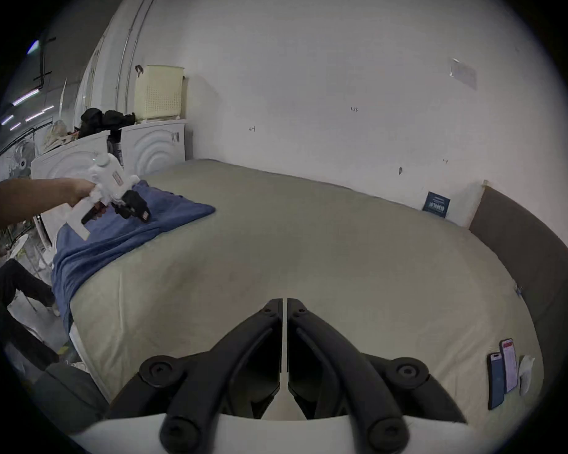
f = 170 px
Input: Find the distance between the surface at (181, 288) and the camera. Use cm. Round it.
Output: The surface at (181, 288) sits about 27 centimeters away.
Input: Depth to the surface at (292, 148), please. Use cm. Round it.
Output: 102 centimeters from the camera.
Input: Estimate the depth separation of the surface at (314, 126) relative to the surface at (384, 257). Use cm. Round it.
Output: Just about 50 centimeters.
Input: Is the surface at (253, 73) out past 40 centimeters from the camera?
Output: yes
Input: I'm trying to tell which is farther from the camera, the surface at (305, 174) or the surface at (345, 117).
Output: The surface at (305, 174) lies farther out.
